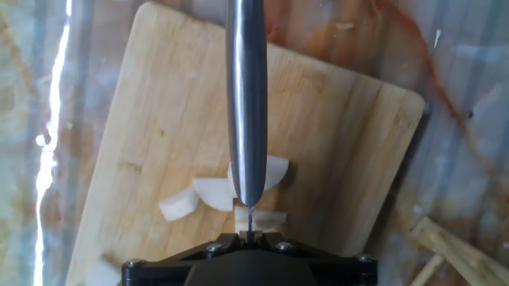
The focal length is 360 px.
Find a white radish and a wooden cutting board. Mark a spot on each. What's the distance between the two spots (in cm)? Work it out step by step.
White radish: pixel (179, 205), depth ≈ 28.2 cm
Wooden cutting board: pixel (343, 116), depth ≈ 28.4 cm
Gap across the image ≈ 14.7 cm
Depth gap = 28.4 - 28.2 = 0.2 cm
Straight-line distance = √(gap across the image² + depth gap²) = √(14.7² + 0.2²) = 14.7 cm
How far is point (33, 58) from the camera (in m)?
0.304
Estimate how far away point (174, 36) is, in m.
0.278
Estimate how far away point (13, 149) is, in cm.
32.0
